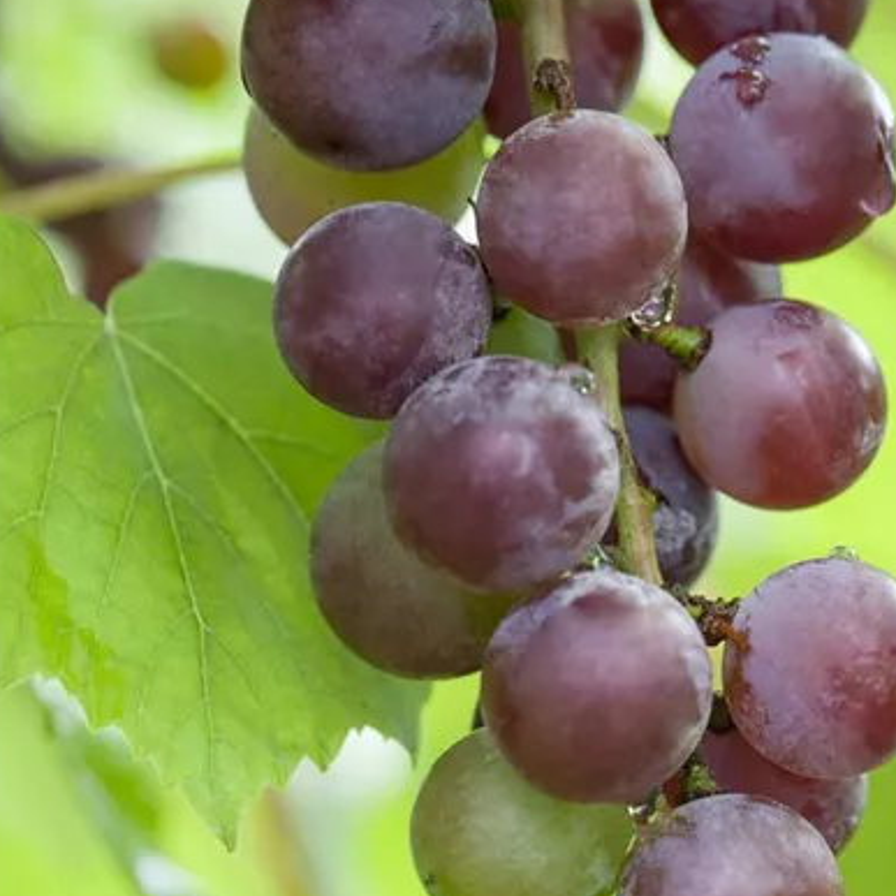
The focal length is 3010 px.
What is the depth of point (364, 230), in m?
0.212
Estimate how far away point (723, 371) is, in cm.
21.6
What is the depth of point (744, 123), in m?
0.219
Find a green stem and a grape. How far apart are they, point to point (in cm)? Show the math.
Green stem: pixel (552, 98), depth: about 21.6 cm
Grape: pixel (373, 54), depth: about 21.5 cm
Gap across the image: about 1.3 cm
Depth gap = 21.6 - 21.5 = 0.1 cm
Total distance = sqrt(gap across the image^2 + depth gap^2) = sqrt(1.3^2 + 0.1^2) = 1.3 cm
